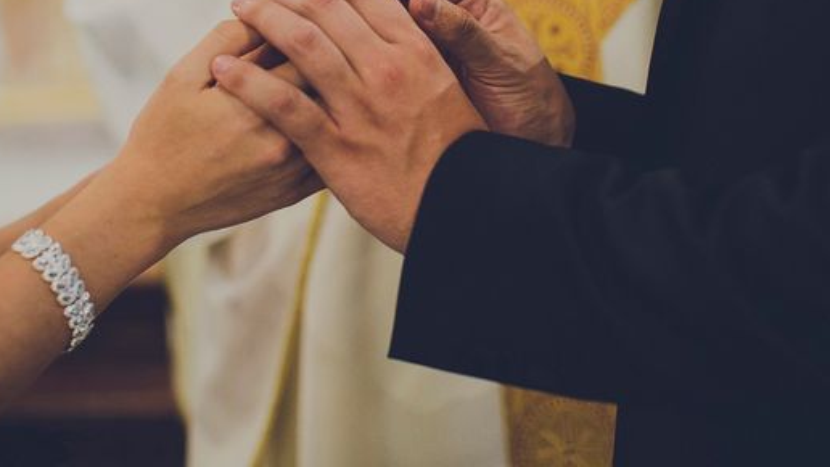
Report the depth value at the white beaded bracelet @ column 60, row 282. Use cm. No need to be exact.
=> It's 94 cm away.
